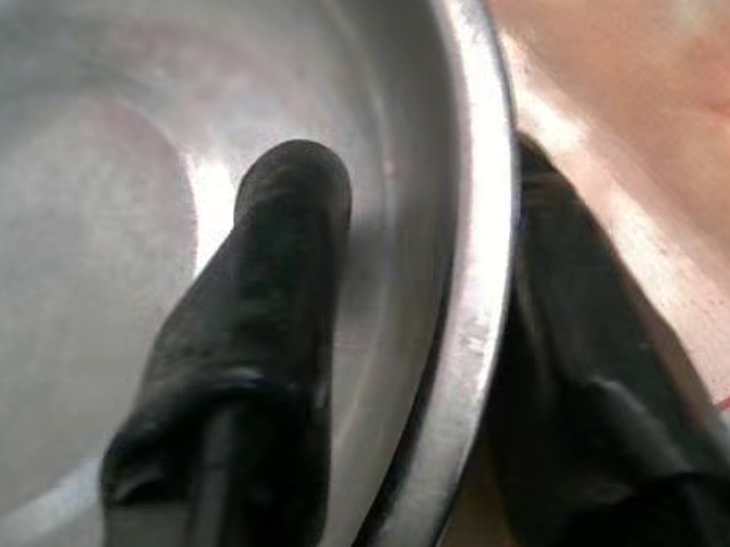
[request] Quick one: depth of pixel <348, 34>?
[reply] Seen from the camera, pixel <348, 34> lies at a depth of 10.7 centimeters.
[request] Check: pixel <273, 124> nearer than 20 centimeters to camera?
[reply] yes
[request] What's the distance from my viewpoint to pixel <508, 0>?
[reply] The camera is separated from pixel <508, 0> by 12.5 centimeters.
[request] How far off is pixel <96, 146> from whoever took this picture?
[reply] Seen from the camera, pixel <96, 146> lies at a depth of 12.1 centimeters.
